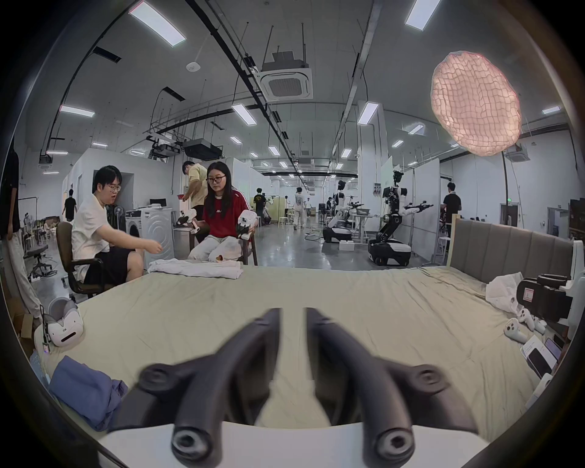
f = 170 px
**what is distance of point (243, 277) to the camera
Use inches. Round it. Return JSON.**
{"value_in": 34}

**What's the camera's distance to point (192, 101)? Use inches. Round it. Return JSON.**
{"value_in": 161}

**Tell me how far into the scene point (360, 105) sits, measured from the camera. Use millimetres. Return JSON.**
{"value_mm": 4741}

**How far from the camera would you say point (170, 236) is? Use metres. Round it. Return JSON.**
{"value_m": 2.21}

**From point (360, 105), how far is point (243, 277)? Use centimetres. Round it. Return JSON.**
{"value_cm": 674}

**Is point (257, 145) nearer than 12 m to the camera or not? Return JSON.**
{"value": true}

